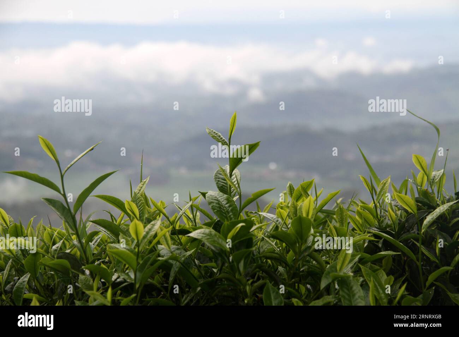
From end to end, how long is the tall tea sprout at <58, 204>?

16.7 centimetres.

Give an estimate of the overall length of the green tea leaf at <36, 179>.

7.3 centimetres.

